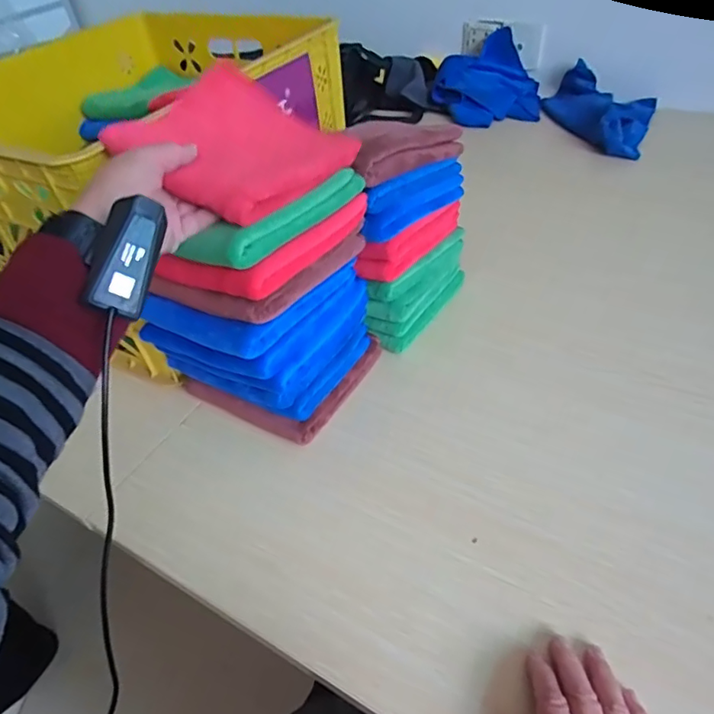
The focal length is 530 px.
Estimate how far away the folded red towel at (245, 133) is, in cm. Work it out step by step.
Edge pixels: (99, 135), (360, 145)
Real span ≈ 22.7 cm
Span in the image = √((360 − 99)² + (145 − 135)²) = 261 px
Distance = focal length × real span / span in the image = 530 × 22.7 / 261 = 46.1 cm
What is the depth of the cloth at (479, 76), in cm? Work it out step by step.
Edge pixels: (430, 96), (539, 96)
Real span ≈ 24.1 cm
Span in the image = 539 − 430 = 109 px
Distance = focal length × real span / span in the image = 530 × 24.1 / 109 = 117.2 cm
